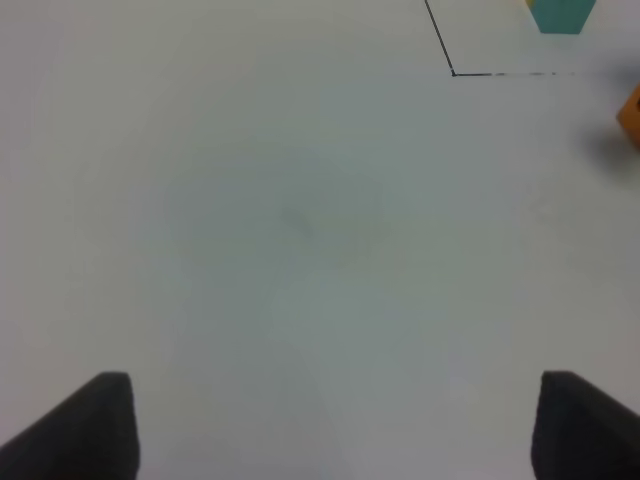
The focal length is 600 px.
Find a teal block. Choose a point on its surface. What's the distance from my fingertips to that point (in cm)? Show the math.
Where the fingertips would meet: pixel (342, 391), depth ≈ 12.4 cm
Teal block: pixel (556, 15), depth ≈ 57.0 cm
Ahead = object depth − fingertip depth = 57.0 − 12.4 = 44.6 cm
Right of the fingertips ≈ 21.1 cm
Down from the fingertips ≈ -24.3 cm
Straight-line distance = √(ahead² + right² + down²) = √(44.6² + 21.1² + (-24.3)²) = 55.0 cm
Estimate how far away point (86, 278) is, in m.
0.390
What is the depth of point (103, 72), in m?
0.499
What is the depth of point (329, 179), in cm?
45.7
